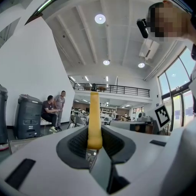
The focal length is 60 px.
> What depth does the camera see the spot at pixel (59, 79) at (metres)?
2.188 metres
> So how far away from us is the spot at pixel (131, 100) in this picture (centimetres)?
459.3 centimetres
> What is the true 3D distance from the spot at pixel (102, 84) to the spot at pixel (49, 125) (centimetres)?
500.9 centimetres
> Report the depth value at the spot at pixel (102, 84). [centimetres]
545.0 centimetres
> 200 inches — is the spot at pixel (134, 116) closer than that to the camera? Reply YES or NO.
NO
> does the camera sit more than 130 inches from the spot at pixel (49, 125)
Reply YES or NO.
NO
